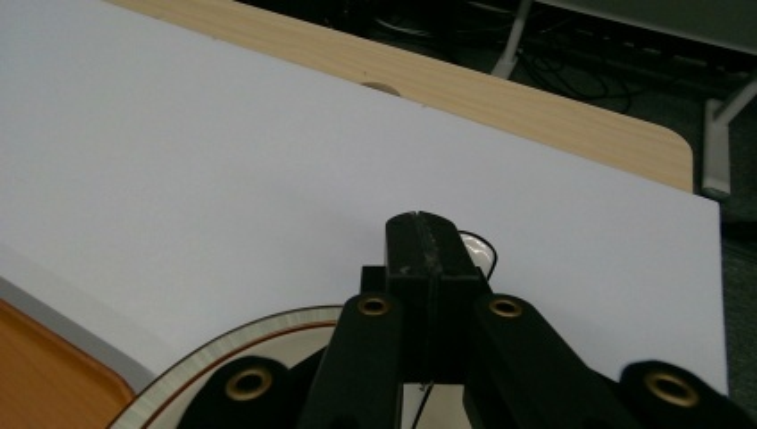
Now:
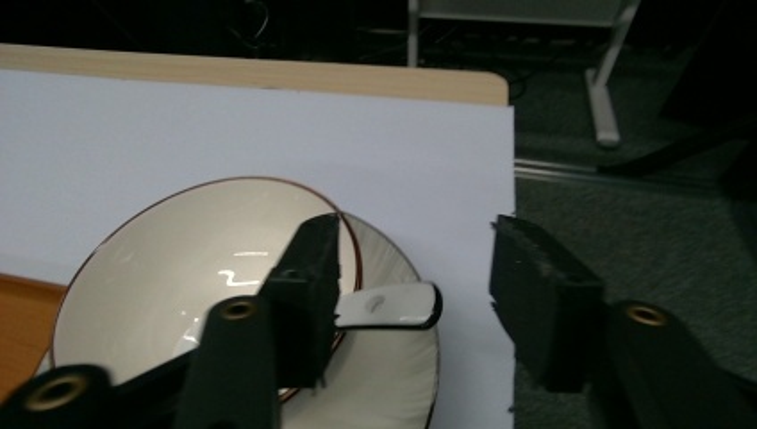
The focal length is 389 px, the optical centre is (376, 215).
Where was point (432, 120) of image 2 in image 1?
[601, 197]
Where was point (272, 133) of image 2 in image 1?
[382, 162]
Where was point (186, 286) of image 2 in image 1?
out of view
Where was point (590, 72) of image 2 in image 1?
[713, 103]
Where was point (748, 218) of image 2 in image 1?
out of view
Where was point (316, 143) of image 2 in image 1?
[440, 195]
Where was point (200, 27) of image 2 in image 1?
out of view
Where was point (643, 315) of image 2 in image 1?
on the gripper
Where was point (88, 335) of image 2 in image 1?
out of view
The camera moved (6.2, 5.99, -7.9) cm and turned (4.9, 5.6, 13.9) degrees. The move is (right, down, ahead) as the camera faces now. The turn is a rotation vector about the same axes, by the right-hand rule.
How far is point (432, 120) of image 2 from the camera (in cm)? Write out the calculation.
Same point in image 1: (601, 197)
Lens distortion: small
With the camera's turn undone = (601, 197) rotated by (-4.9, -5.6, -13.9) degrees = (546, 184)
Parallax in x = 546 - 432 = 114 px
Pixels from centre = 546 - 376 = 170 px
Depth = (focal length · move right - pixels from centre · move ahead) / parallax = (389 · 6.2 - 170 · (-7.9)) / 114 = (2411.8 - (-1343)) / 114 = 3754.8 / 114 = 32.9 cm
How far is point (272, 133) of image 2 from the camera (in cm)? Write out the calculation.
Same point in image 1: (382, 162)
Lens distortion: small
With the camera's turn undone = (382, 162) rotated by (-4.9, -5.6, -13.9) degrees = (335, 200)
Parallax in y = 200 - 133 = 67 px
Pixels from centre = 200 - 215 = -15 px
Depth = (focal length · move down - pixels from centre · move ahead) / parallax = (389 · 5.99 - (-15) · (-7.9)) / 67 = (2330.11 - 118.5) / 67 = 2211.61 / 67 = 33.0 cm
